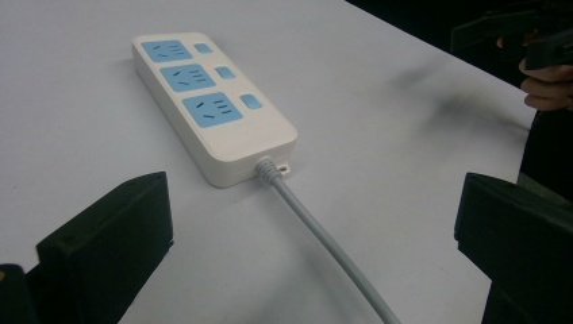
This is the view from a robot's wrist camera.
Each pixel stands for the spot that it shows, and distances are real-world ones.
- I'm wondering how far point (x=403, y=120) is from point (x=272, y=263).
- ~22.7 centimeters
- Which of the two, point (x=33, y=124) or point (x=139, y=97), is further from the camera?
- It would be point (x=139, y=97).
- Point (x=403, y=120) nearer to the lens than point (x=150, y=41)? Write 1 for yes and 0 for no.
- 0
- Depth comparison between point (x=399, y=145) and point (x=272, y=263): which is farther?
- Farther: point (x=399, y=145)
- What is the direct line distance between point (x=399, y=145) and point (x=139, y=97)?
- About 23.8 centimeters, straight-line.
- Not the pixel distance, the real one: how far is point (x=125, y=226) from point (x=150, y=41)?
- roughly 23.7 centimeters
- Tell me how far into the scene point (x=125, y=226) sits, measured from the camera.
- About 6.7 centimeters.
